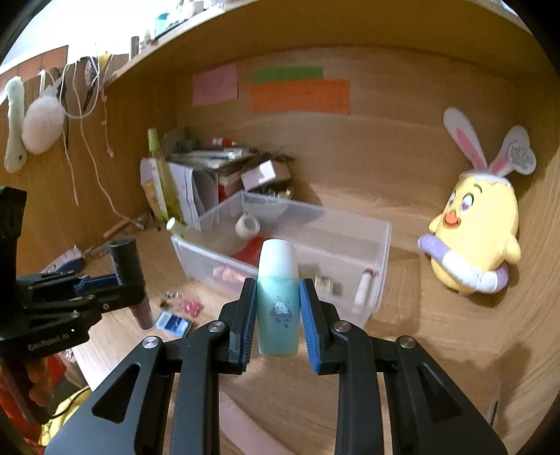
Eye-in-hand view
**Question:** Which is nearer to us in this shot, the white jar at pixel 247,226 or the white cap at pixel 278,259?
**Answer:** the white cap

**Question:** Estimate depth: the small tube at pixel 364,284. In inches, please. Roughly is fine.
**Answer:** around 10 in

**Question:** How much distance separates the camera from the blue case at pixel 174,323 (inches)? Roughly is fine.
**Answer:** around 9 in

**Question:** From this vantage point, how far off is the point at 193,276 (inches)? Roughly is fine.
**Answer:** around 12 in

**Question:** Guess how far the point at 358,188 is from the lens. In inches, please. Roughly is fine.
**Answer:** around 15 in

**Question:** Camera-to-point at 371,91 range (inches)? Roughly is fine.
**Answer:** around 11 in

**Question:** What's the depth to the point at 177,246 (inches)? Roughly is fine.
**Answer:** around 11 in

